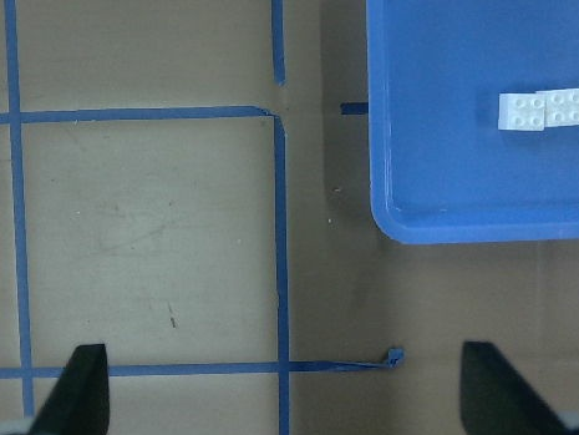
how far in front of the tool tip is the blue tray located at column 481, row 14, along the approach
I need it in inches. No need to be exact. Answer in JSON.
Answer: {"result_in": 15}
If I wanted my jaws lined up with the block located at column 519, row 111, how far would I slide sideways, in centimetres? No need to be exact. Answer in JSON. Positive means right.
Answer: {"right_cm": 23}
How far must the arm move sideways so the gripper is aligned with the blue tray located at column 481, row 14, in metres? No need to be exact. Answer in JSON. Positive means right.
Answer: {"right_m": 0.20}
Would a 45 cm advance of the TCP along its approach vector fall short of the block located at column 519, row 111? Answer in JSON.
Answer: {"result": false}
